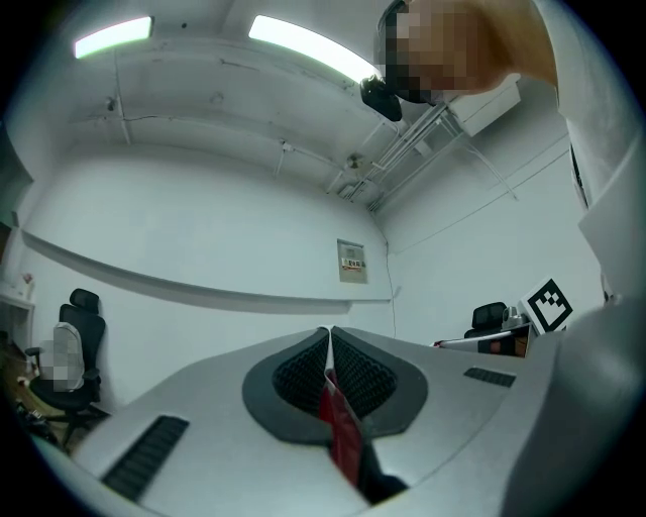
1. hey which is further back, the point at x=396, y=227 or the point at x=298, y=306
point at x=396, y=227
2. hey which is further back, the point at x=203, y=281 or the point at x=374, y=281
point at x=374, y=281
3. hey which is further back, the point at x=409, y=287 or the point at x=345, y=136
point at x=409, y=287
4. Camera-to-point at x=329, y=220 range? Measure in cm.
193
